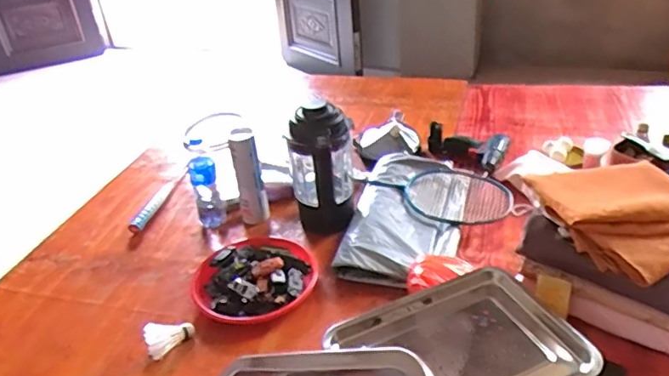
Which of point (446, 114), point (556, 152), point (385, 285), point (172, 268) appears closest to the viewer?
point (385, 285)

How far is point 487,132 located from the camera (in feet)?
5.435

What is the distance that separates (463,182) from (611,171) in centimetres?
36.5

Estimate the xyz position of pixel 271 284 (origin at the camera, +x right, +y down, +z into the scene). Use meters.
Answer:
(-0.124, 0.190, 1.118)

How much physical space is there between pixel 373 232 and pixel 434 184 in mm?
249

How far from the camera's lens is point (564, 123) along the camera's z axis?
1.650 meters

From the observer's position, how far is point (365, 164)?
160.3 centimetres

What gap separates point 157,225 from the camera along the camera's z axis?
1393 millimetres

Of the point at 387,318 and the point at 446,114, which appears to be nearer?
the point at 387,318

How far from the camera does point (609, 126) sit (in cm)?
163.7

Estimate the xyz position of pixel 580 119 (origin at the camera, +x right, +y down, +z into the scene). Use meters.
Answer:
(0.716, -0.199, 1.671)

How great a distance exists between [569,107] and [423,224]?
761 mm

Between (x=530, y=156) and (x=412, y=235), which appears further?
(x=530, y=156)

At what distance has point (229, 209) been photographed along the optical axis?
143.3 centimetres

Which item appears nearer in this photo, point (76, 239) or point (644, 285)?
point (644, 285)

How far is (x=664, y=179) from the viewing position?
103.3cm

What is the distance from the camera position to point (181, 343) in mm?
1057

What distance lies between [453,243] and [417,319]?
12.67 inches

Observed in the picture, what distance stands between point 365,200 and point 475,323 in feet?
1.570

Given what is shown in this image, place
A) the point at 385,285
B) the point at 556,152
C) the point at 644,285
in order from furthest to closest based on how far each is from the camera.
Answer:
1. the point at 556,152
2. the point at 385,285
3. the point at 644,285

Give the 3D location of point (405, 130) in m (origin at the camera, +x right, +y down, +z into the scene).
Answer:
(0.198, -0.161, 1.603)

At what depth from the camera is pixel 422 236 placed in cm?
124.5

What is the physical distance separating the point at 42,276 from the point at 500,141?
1.160 m
